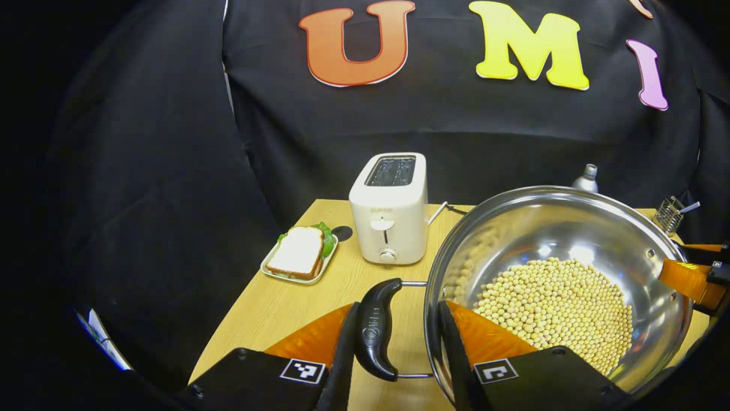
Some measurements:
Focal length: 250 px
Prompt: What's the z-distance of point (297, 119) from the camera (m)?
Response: 0.618 meters

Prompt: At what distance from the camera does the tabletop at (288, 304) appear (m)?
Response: 0.376 meters

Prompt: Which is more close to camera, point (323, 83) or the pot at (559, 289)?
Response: the pot at (559, 289)

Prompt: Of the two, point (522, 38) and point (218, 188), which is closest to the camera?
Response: point (522, 38)

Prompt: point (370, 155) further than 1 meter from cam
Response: no

